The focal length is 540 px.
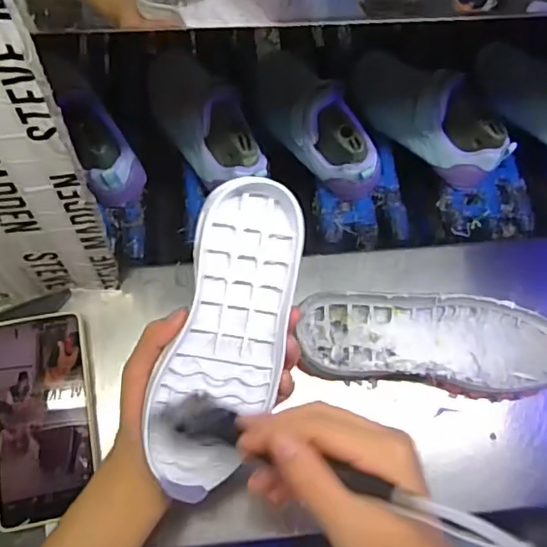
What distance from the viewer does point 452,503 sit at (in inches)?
17.67

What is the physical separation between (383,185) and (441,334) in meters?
0.19

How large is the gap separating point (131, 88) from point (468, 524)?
1.769ft

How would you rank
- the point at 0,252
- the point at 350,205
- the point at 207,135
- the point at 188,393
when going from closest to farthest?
1. the point at 188,393
2. the point at 0,252
3. the point at 207,135
4. the point at 350,205

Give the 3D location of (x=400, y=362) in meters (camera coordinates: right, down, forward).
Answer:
(0.108, 0.076, 0.459)

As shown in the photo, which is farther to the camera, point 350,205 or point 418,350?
point 350,205

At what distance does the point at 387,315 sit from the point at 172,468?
240 mm

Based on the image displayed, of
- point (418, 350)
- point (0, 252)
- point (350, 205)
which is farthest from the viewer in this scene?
point (350, 205)

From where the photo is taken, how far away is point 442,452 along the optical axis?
1.531 ft

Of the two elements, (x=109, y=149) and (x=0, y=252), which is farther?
(x=109, y=149)

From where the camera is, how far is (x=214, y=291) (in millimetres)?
338

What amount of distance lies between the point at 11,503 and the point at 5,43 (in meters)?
0.34

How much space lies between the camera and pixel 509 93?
59.8cm

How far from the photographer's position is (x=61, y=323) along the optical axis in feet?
1.52

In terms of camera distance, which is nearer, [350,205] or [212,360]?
[212,360]

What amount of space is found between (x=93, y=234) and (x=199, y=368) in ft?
0.48

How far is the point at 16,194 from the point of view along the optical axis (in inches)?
13.92

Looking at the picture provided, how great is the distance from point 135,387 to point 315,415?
12.6 centimetres

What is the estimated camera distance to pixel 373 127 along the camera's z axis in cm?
60.3

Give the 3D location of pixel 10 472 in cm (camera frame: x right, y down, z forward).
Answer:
(-21.0, 15.9, 42.6)

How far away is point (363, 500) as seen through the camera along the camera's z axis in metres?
0.27

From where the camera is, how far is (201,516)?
1.741 feet

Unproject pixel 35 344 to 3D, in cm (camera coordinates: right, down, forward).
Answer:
(-20.3, 6.1, 45.5)
